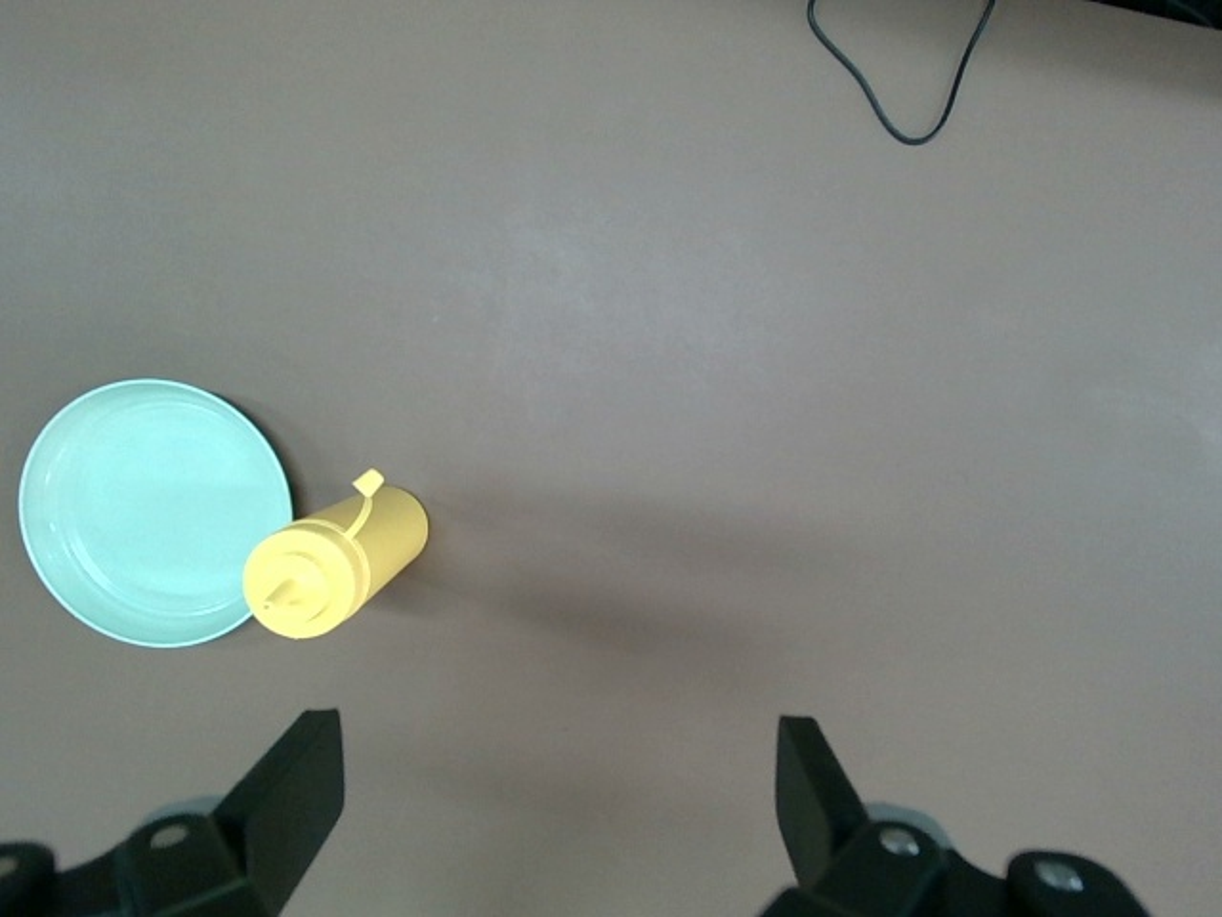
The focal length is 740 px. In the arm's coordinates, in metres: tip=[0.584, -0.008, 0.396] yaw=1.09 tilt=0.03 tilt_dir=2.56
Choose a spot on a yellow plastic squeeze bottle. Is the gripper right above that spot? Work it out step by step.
Yellow plastic squeeze bottle: pixel (312, 574)
Going straight down, the gripper lands at: (594, 496)
Offset right in the image ~ -0.148 m
Offset up in the image ~ -0.017 m
Image right, in the arm's axes = (cos(yaw), sin(yaw)) = (cos(1.09), sin(1.09)) = (0.462, 0.887)
Image up, in the arm's axes = (-sin(yaw), cos(yaw)) = (-0.887, 0.462)
Move = offset right * image right + offset up * image up = -0.148 * (0.462, 0.887) + (-0.017) * (-0.887, 0.462) = (-0.053, -0.139) m
Target = tip + move = (0.584, -0.008) + (-0.053, -0.139) = (0.531, -0.147) m
Distance to move = sqrt((-0.053)**2 + (-0.139)**2) = 0.149 m
Lined up (within 0.02 m)? 0.149 >= 0.02, so no
